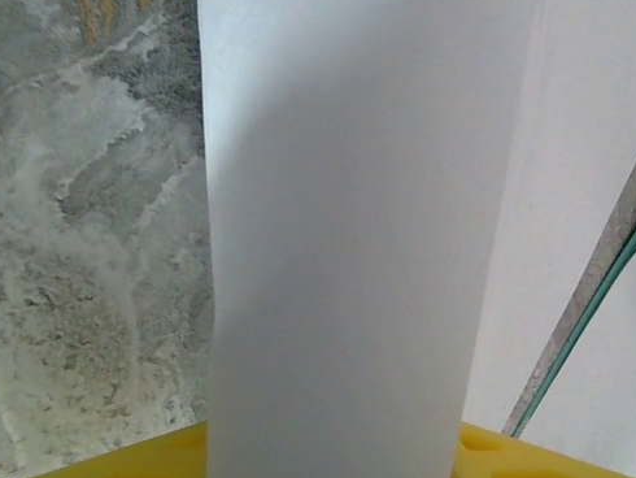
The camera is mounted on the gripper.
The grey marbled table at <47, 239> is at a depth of 0.081 m.
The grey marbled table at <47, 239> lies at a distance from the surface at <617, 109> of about 0.169 m.
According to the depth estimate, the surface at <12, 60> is 0.073 m from the camera.
